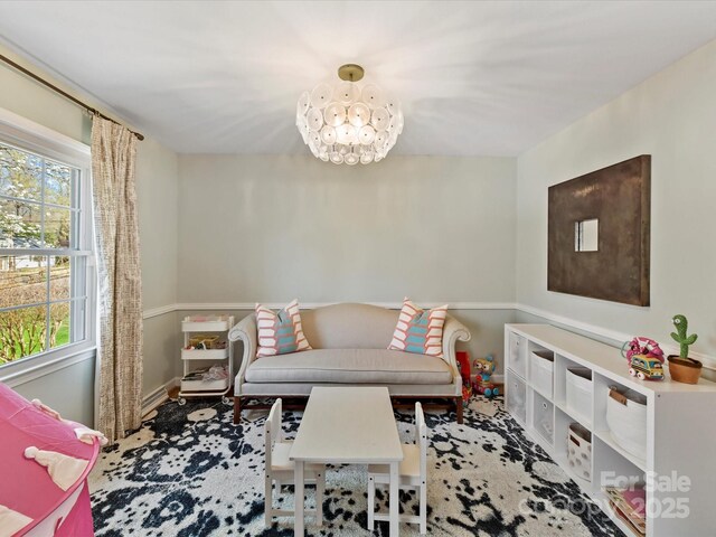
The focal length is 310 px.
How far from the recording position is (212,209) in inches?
129

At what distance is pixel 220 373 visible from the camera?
297 cm

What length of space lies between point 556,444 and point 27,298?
3.54 metres

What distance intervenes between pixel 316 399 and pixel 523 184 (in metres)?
2.95

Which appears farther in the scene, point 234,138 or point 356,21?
point 234,138

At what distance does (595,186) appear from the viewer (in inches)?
88.1

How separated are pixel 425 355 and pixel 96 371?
2.57 m

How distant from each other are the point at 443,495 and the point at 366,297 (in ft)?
6.26

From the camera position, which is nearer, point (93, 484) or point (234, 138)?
point (93, 484)

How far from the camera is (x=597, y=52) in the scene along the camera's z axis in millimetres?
1655

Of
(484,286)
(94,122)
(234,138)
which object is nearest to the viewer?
(94,122)

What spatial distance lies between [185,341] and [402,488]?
247 centimetres

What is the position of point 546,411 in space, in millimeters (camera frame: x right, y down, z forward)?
(1409, 1066, 2289)

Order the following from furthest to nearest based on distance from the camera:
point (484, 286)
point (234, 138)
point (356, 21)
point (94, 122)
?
1. point (484, 286)
2. point (234, 138)
3. point (94, 122)
4. point (356, 21)

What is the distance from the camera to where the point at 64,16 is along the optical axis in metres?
1.45

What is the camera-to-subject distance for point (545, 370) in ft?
7.18

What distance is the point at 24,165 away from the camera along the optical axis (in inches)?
73.9

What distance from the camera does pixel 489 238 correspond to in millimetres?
3342

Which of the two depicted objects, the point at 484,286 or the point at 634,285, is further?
the point at 484,286

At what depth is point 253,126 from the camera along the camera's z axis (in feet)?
8.54

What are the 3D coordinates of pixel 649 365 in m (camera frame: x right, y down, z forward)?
(1.43, 0.48, 1.51)

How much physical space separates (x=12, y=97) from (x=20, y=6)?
1.86 ft

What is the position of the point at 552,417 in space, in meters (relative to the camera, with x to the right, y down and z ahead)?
(1.41, 1.09, 2.23)
